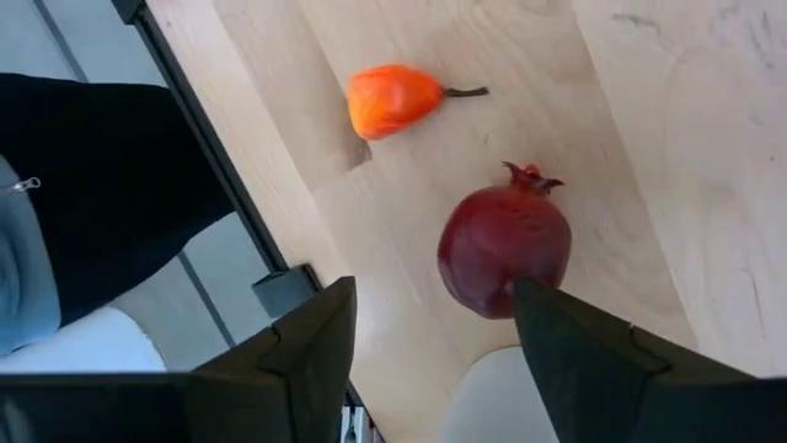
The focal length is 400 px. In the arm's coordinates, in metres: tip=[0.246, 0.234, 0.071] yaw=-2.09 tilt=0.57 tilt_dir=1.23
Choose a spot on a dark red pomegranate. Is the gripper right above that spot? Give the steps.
Dark red pomegranate: pixel (504, 247)
Spot straight below the gripper: (466, 256)
Offset right in the image ~ 0.011 m
Offset up in the image ~ 0.005 m
Image right, in the arm's axes = (cos(yaw), sin(yaw)) = (cos(-2.09), sin(-2.09)) = (-0.496, -0.868)
Image up, in the arm's axes = (-sin(yaw), cos(yaw)) = (0.868, -0.496)
Move = offset right * image right + offset up * image up = 0.011 * (-0.496, -0.868) + 0.005 * (0.868, -0.496) = (-0.001, -0.012) m
Target = tip + move = (0.246, 0.234) + (-0.001, -0.012) = (0.245, 0.222) m
Distance to move = sqrt((-0.001)**2 + (-0.012)**2) = 0.012 m
Lined up (within 0.02 m)? 0.012 < 0.02, so yes
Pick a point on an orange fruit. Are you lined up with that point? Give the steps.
Orange fruit: pixel (384, 100)
Spot straight below the gripper: (466, 256)
Offset right in the image ~ -0.040 m
Offset up in the image ~ 0.043 m
Image right, in the arm's axes = (cos(yaw), sin(yaw)) = (cos(-2.09), sin(-2.09)) = (-0.496, -0.868)
Image up, in the arm's axes = (-sin(yaw), cos(yaw)) = (0.868, -0.496)
Move = offset right * image right + offset up * image up = -0.040 * (-0.496, -0.868) + 0.043 * (0.868, -0.496) = (0.057, 0.013) m
Target = tip + move = (0.246, 0.234) + (0.057, 0.013) = (0.303, 0.247) m
Distance to move = sqrt(0.057**2 + 0.013**2) = 0.058 m
Lined up (within 0.02 m)? 0.058 >= 0.02, so no
